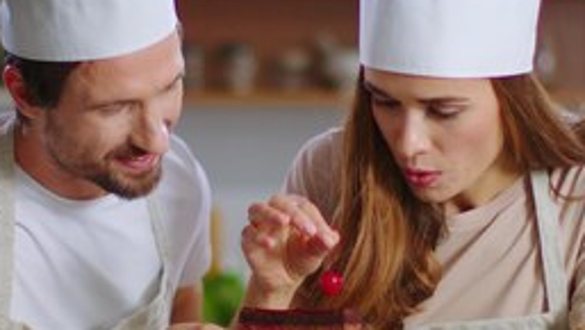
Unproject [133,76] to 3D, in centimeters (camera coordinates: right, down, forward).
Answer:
(-17, -10, 208)

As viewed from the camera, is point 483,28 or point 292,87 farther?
point 292,87

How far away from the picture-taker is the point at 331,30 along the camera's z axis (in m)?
4.40

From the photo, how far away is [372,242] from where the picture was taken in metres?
2.25

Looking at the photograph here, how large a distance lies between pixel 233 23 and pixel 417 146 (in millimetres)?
2309

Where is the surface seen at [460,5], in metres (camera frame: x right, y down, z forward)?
(0.19, -0.18, 2.16)

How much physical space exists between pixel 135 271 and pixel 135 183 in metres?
0.21

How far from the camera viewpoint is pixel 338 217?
230cm

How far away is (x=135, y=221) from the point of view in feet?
7.48

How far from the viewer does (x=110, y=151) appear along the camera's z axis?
2.07 m

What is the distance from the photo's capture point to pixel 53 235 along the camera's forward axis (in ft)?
7.21

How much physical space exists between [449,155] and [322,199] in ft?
0.88

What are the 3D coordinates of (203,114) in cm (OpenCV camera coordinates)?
(-20, -12, 444)

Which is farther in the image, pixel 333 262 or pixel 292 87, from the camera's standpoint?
pixel 292 87

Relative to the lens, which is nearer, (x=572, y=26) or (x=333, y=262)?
(x=333, y=262)

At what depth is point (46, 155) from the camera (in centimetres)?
219

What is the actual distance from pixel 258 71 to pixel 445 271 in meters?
2.17

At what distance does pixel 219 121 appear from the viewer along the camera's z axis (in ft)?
14.6

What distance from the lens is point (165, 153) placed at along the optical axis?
218 centimetres

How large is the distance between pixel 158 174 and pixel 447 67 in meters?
0.34

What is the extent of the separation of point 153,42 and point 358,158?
0.31 m
